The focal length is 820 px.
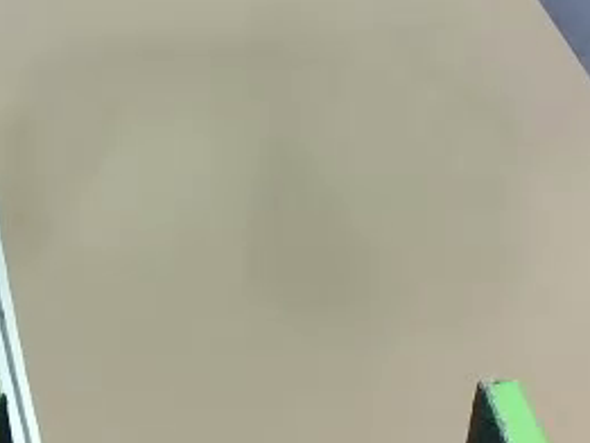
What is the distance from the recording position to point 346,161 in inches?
29.38

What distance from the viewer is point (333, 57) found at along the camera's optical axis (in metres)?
0.804

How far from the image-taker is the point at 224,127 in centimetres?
76.3

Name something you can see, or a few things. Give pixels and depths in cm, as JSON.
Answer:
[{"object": "tabletop", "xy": [281, 127], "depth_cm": 76.3}]

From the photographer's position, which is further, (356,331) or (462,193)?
(462,193)

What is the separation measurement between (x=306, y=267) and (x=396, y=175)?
0.123m

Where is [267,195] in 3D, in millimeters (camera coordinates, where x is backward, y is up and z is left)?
(-728, 23, 24)

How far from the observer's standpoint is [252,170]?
74.2 cm

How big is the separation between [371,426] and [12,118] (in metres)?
0.447

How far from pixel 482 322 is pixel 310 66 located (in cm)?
30.2

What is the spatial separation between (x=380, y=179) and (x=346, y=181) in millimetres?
31

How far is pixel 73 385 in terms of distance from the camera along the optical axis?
64.4 centimetres

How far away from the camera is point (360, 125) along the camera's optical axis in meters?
0.766

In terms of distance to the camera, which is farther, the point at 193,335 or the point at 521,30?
the point at 521,30

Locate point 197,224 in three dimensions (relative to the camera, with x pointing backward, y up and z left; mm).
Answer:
(-714, -3, 85)

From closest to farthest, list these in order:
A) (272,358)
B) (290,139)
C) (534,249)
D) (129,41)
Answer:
(272,358), (534,249), (290,139), (129,41)

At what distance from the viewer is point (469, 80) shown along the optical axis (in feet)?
2.603

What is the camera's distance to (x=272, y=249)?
2.312 feet
